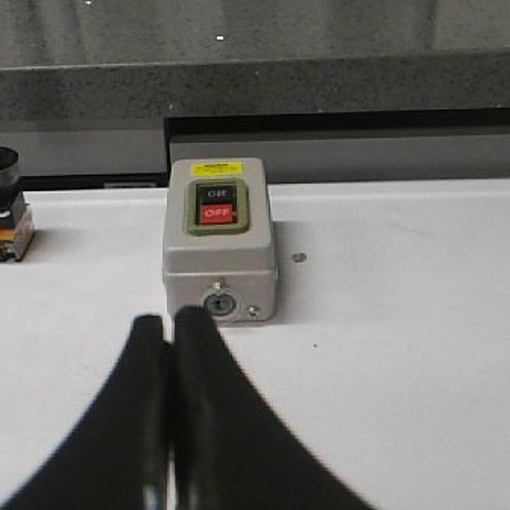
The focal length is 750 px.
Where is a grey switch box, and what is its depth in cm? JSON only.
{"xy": [220, 254], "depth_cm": 37.4}
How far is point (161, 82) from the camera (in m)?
0.490
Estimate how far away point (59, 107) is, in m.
0.504
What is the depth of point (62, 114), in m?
0.507
